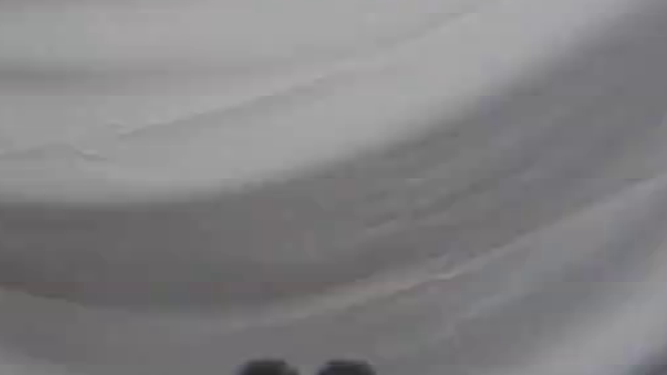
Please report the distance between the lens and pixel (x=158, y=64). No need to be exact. 47 inches
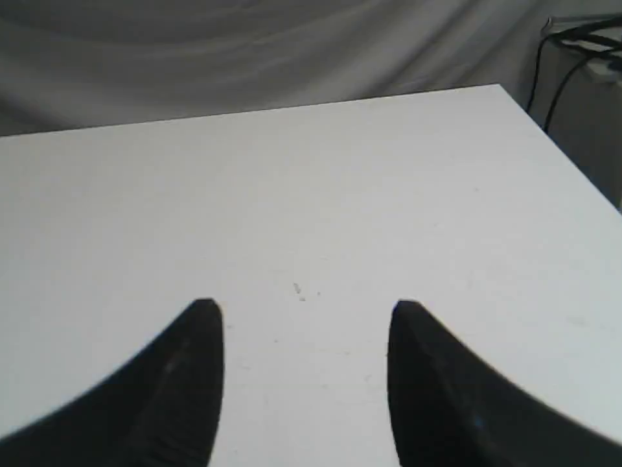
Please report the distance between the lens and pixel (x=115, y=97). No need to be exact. 44 inches
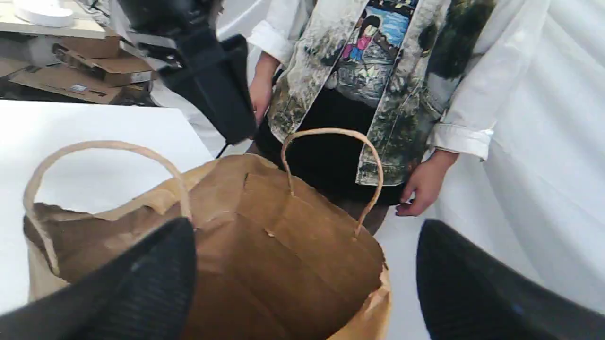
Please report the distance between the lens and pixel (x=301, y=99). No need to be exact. 28 inches
